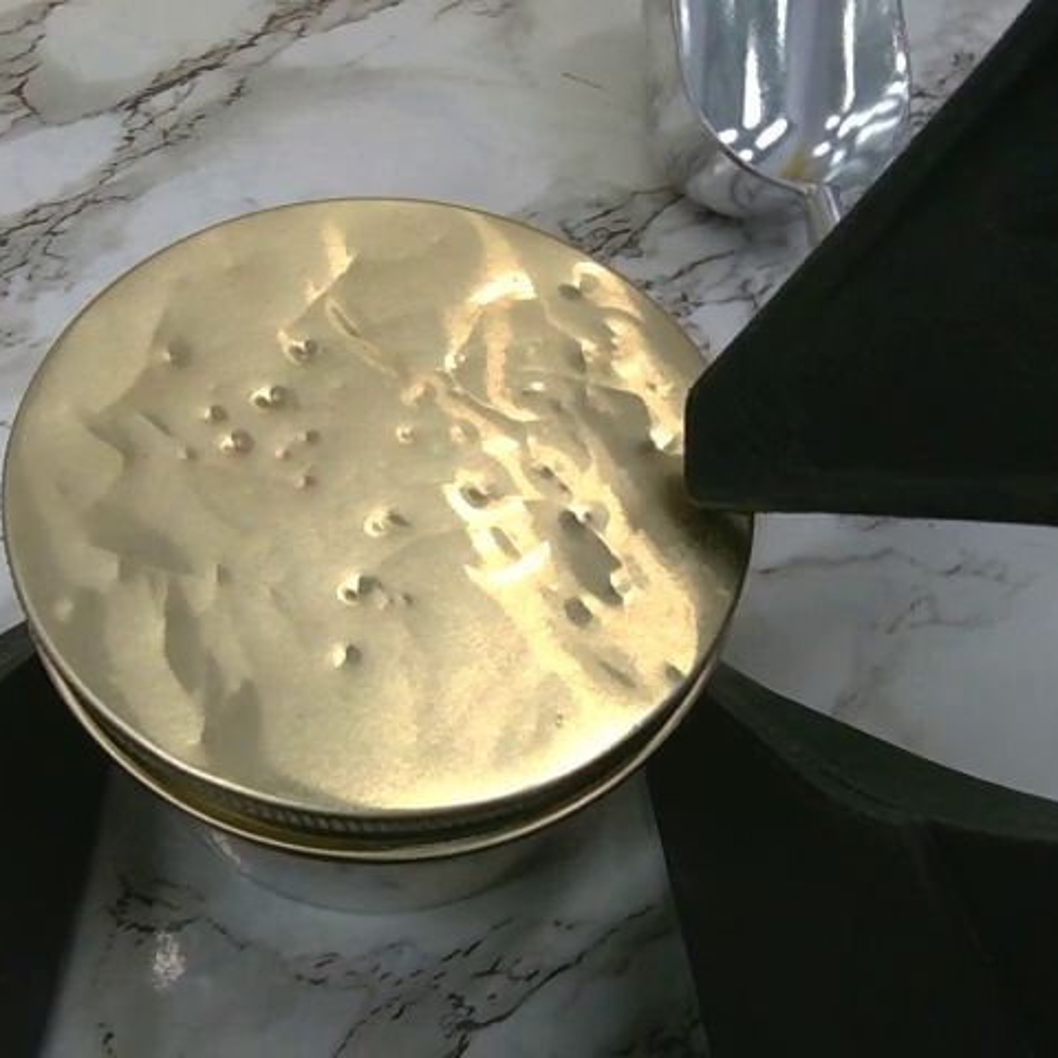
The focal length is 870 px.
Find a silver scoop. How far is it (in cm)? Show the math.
Pixel: (781, 98)
Edge pixels: (651, 120), (904, 120)
Span in pixels = 904 - 651 = 253 px
Physical span: about 5.6 cm
Distance from the camera = focal length * physical span / span in pixels = 870 * 5.6 / 253 = 19.3 cm
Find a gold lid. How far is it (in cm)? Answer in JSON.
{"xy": [360, 545], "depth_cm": 8.9}
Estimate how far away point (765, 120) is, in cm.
19.1
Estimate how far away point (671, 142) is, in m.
0.20
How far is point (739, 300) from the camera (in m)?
0.20
